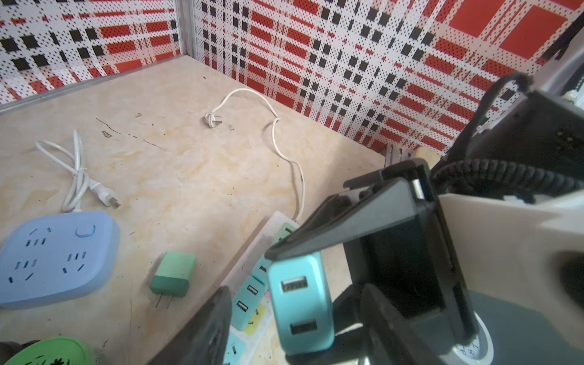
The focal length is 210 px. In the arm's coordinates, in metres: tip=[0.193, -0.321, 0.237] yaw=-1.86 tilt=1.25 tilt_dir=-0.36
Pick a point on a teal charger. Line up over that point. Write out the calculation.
Teal charger: pixel (300, 303)
Where the gripper would land: (294, 299)
Error right in the image ≈ 0.002 m
Error up in the image ≈ -0.001 m
Image right, in the arm's axes = (cos(yaw), sin(yaw)) = (cos(-1.86), sin(-1.86)) = (-0.285, -0.958)
Image up, in the arm's axes = (-sin(yaw), cos(yaw)) = (0.958, -0.285)
Move = error right · image right + error up · image up = 0.002 · (-0.285, -0.958) + (-0.001) · (0.958, -0.285) = (-0.002, -0.002) m
New position = tip + move = (0.193, -0.321) + (-0.002, -0.002) = (0.191, -0.323) m
Distance to move = √((-0.002)² + (-0.002)²) = 0.003 m
Lined up already (within 0.02 m)? 0.003 < 0.02, so yes
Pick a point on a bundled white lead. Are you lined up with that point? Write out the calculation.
Bundled white lead: pixel (73, 171)
Where the gripper would land: (294, 299)
Error right in the image ≈ -0.302 m
Error up in the image ≈ 0.200 m
Image right, in the arm's axes = (cos(yaw), sin(yaw)) = (cos(-1.86), sin(-1.86)) = (-0.285, -0.958)
Image up, in the arm's axes = (-sin(yaw), cos(yaw)) = (0.958, -0.285)
Move = error right · image right + error up · image up = -0.302 · (-0.285, -0.958) + 0.200 · (0.958, -0.285) = (0.278, 0.232) m
New position = tip + move = (0.193, -0.321) + (0.278, 0.232) = (0.471, -0.089) m
Distance to move = √(0.278² + 0.232²) = 0.362 m
Lined up (within 0.02 m)? 0.362 ≥ 0.02, so no
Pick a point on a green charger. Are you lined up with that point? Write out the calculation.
Green charger: pixel (172, 272)
Where the gripper would land: (294, 299)
Error right in the image ≈ -0.114 m
Error up in the image ≈ 0.076 m
Image right, in the arm's axes = (cos(yaw), sin(yaw)) = (cos(-1.86), sin(-1.86)) = (-0.285, -0.958)
Image up, in the arm's axes = (-sin(yaw), cos(yaw)) = (0.958, -0.285)
Move = error right · image right + error up · image up = -0.114 · (-0.285, -0.958) + 0.076 · (0.958, -0.285) = (0.105, 0.088) m
New position = tip + move = (0.193, -0.321) + (0.105, 0.088) = (0.298, -0.233) m
Distance to move = √(0.105² + 0.088²) = 0.137 m
Lined up (within 0.02 m)? 0.137 ≥ 0.02, so no
